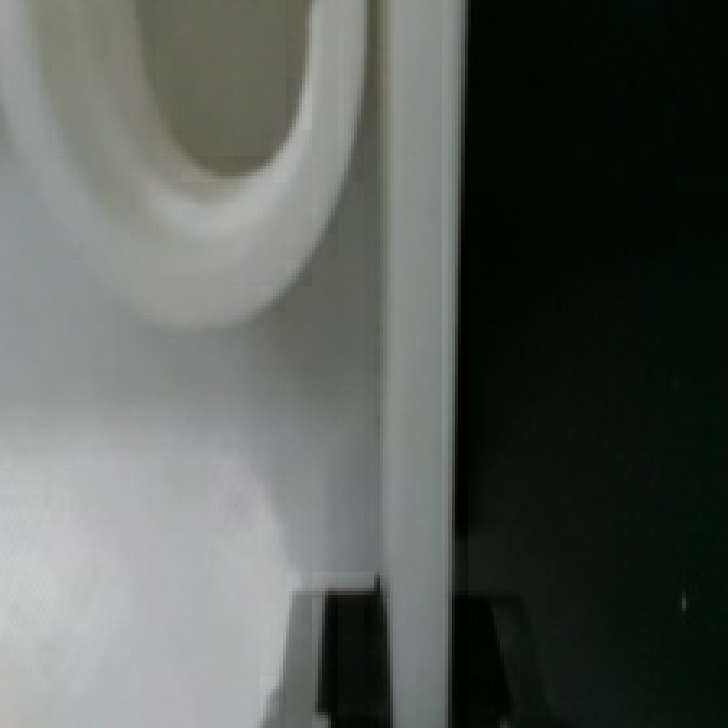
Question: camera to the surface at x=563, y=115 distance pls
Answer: 3.3 inches

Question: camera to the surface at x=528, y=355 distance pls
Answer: 3.6 inches

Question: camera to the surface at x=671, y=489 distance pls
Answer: 3.8 inches

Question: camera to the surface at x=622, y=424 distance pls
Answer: 3.7 inches

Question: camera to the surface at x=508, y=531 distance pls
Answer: 3.8 inches

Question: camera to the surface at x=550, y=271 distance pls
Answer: 3.5 inches

